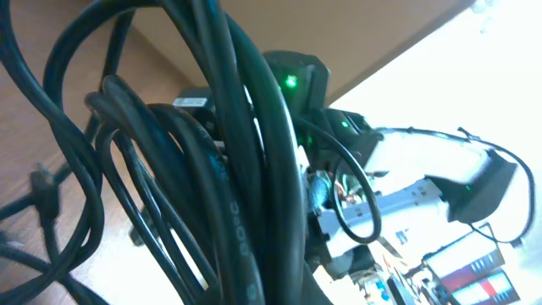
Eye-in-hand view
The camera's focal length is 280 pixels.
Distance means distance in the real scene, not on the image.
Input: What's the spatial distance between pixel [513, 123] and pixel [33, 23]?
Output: About 301.5 centimeters.
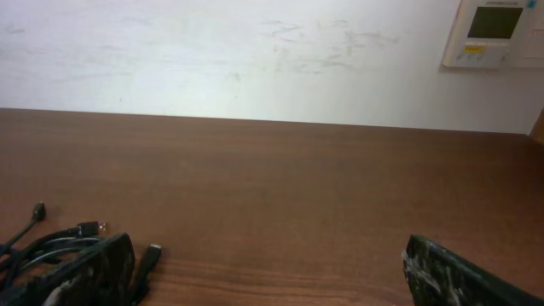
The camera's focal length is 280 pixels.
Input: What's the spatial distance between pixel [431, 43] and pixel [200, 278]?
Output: About 56.8 centimeters.
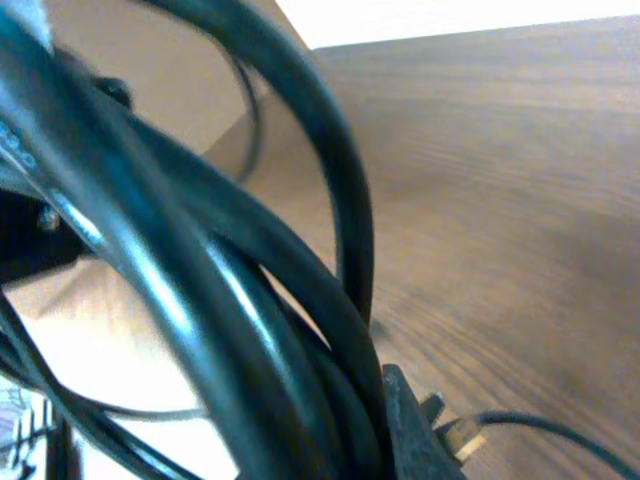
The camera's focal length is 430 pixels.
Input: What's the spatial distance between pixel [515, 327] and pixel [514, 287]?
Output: About 3.3 centimeters.
